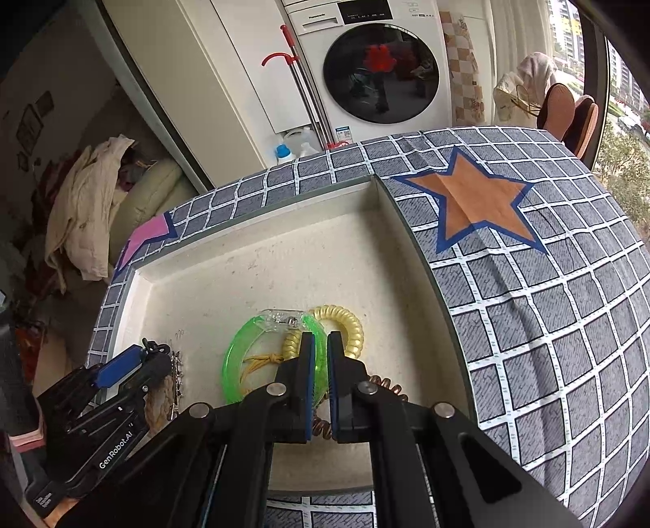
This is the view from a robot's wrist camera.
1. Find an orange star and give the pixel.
<477, 205>
